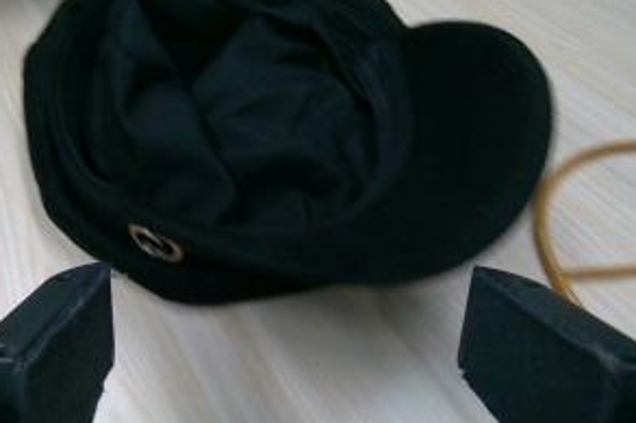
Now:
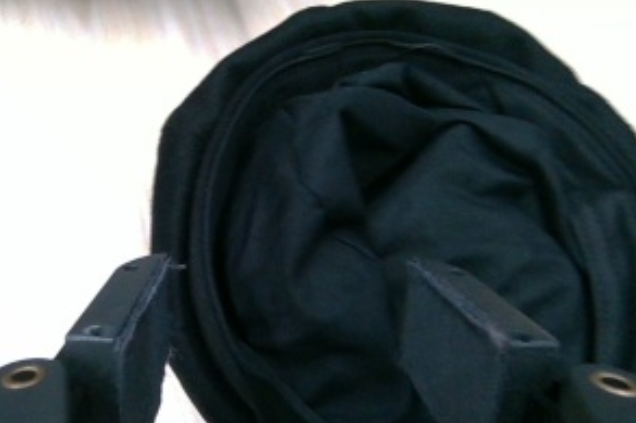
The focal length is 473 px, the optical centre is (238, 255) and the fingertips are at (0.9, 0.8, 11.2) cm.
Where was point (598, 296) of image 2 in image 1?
[378, 115]
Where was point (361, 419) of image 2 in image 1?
[204, 210]
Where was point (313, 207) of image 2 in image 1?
[127, 58]
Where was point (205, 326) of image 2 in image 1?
[72, 178]
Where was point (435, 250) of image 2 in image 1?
[245, 96]
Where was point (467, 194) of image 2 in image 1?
[267, 60]
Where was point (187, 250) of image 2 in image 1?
[51, 134]
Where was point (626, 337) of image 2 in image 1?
[392, 134]
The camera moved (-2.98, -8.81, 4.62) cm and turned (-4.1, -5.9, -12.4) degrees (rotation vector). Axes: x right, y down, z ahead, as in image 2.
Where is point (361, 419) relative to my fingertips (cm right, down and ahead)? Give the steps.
In image 1: (204, 210)
Lens distortion: small
Without the rotation = (204, 210) rotated by (4.1, 5.9, 12.4) degrees = (267, 175)
Shift in y = 175 - 419 = -244 px
Pixels from centre = 175 - 255 = -80 px
Depth = (focal length · move down - pixels from centre · move ahead) / shift = (473 · (-8.81) - (-80) · 4.62) / (-244) = (-4167.13 - (-369.6)) / (-244) = -3797.53 / (-244) = 15.6 cm
Right of the camera = (x - centre x) · depth / focal length = (361 - 238) · 15.6 / 473 = 4.1 cm
Down from the camera = (y - centre y) · depth / focal length = (419 - 255) · 15.6 / 473 = 5.4 cm
Offset = (right, down, depth) - fingertips = (4.1, 5.4, 15.6) - (0.9, 0.8, 11.2) = (3.2, 4.6, 4.4) cm
Between the fingers? no
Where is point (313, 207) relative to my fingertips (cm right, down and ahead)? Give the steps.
In image 1: (127, 58)
Lens distortion: small
Without the rotation = (127, 58) rotated by (4.1, 5.9, 12.4) degrees = (223, 6)
Shift in y = 6 - 207 = -201 px
Pixels from centre = 6 - 255 = -249 px
Depth = (focal length · move down - pixels from centre · move ahead) / shift = (473 · (-8.81) - (-249) · 4.62) / (-201) = (-4167.13 - (-1150.38)) / (-201) = -3016.75 / (-201) = 15.0 cm
Right of the camera = (x - centre x) · depth / focal length = (313 - 238) · 15.0 / 473 = 2.4 cm
Down from the camera = (y - centre y) · depth / focal length = (207 - 255) · 15.0 / 473 = -1.5 cm
Offset = (right, down, depth) - fingertips = (2.4, -1.5, 15.0) - (0.9, 0.8, 11.2) = (1.5, -2.3, 3.8) cm
Between the fingers? no
